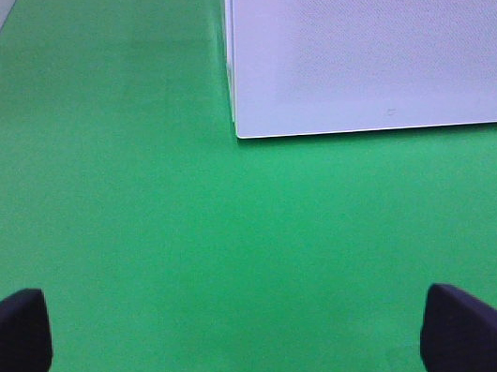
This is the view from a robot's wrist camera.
Input: left or right for the white microwave seen at (x=381, y=61)
Output: right
Input: From the tips of the fingers, how far forward along the approach axis is the white microwave seen at (x=381, y=61) in millimetres?
Output: 378 mm
Input: My hand camera: how far up or down to the white microwave seen at (x=381, y=61) from my aim in millimetres?
Output: 37 mm up
